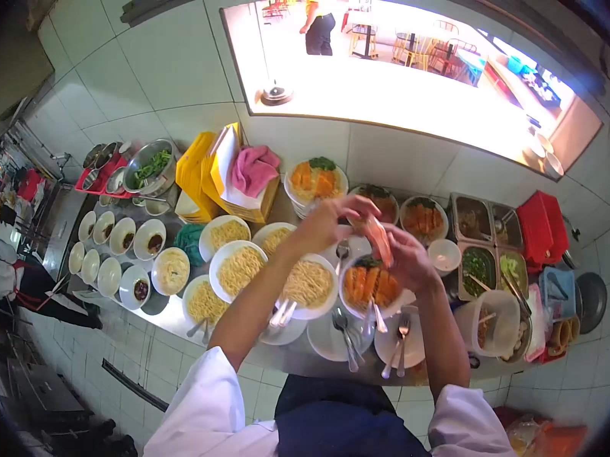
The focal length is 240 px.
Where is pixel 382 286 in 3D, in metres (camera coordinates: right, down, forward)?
(0.193, 0.145, 0.548)

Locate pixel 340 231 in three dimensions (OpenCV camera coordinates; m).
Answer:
(0.056, 0.005, 0.369)

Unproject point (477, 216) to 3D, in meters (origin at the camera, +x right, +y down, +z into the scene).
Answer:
(0.600, -0.038, 0.651)

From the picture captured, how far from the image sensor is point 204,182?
543 millimetres

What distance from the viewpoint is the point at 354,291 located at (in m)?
0.548

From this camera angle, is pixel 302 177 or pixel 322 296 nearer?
pixel 322 296

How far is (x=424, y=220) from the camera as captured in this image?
666mm

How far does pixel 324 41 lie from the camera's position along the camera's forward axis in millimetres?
1865

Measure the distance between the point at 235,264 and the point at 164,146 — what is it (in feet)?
1.624

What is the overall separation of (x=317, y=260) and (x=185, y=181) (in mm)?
411

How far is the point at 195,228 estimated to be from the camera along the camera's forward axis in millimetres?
722

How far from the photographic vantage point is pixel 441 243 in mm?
580

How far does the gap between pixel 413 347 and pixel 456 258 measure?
0.270 metres

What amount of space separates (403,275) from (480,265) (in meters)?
0.411

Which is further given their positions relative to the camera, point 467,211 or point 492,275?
point 467,211

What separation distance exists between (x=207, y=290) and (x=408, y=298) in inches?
21.98

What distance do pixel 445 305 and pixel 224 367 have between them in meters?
0.395

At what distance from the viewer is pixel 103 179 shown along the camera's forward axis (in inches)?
30.11

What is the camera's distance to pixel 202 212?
25.67 inches

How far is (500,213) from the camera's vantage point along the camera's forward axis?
2.222ft

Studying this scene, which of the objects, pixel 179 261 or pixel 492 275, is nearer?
pixel 492 275
